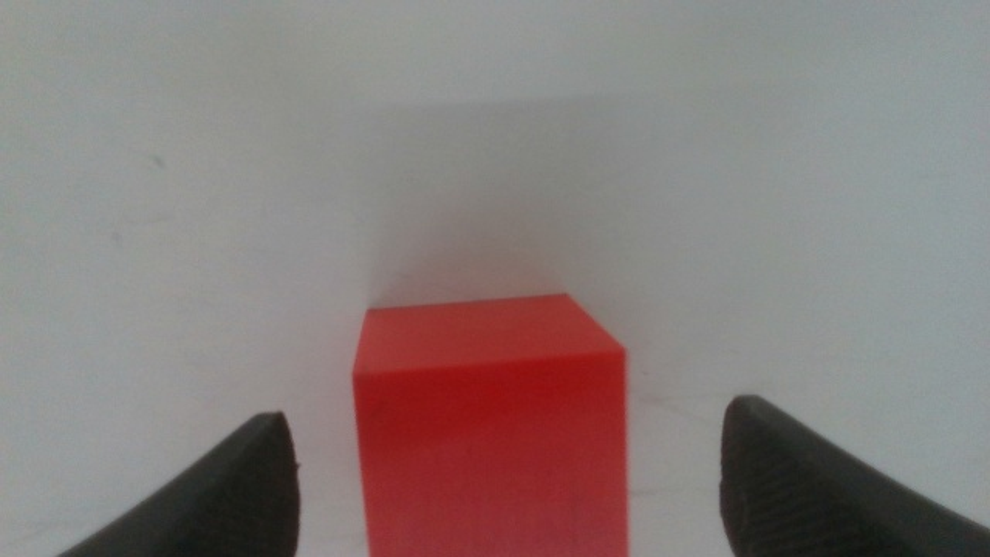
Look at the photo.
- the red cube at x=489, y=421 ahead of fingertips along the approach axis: 0.6 inches.
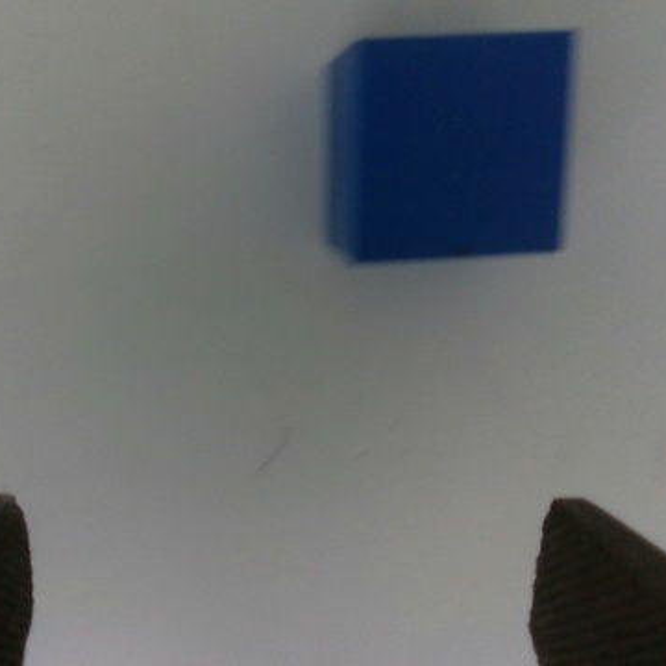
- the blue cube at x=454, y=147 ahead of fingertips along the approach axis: 4.1 inches.
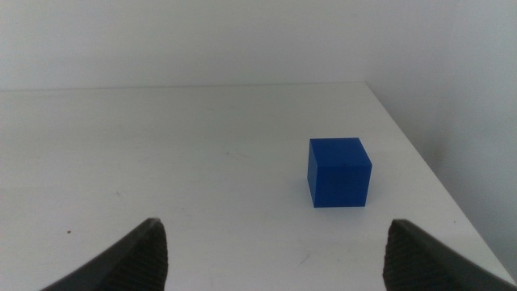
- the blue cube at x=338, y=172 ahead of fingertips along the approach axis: 8.3 inches.
